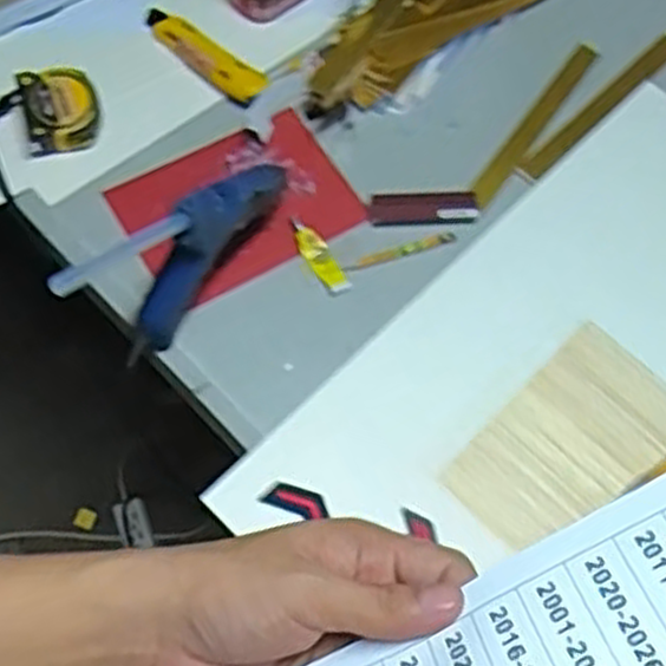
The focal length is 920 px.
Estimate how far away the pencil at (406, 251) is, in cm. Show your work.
Edge pixels: (343, 268), (456, 235)
True span parallel to the image plane: about 10.1 cm
Span in pixels = sqrt((456 - 343)^2 + (268 - 235)^2) = 118 px
Distance = focal length * true span / span in pixels = 920 * 10.1 / 118 = 78.7 cm
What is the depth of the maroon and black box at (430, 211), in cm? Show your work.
Edge pixels: (366, 211), (479, 206)
True span parallel to the image plane: about 9.9 cm
Span in pixels = sqrt((479 - 366)^2 + (211 - 206)^2) = 113 px
Distance = focal length * true span / span in pixels = 920 * 9.9 / 113 = 80.6 cm
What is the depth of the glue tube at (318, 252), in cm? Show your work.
Edge pixels: (293, 219), (341, 292)
True span parallel to the image plane: about 7.4 cm
Span in pixels = sqrt((341 - 293)^2 + (292 - 219)^2) = 87 px
Distance = focal length * true span / span in pixels = 920 * 7.4 / 87 = 78.3 cm
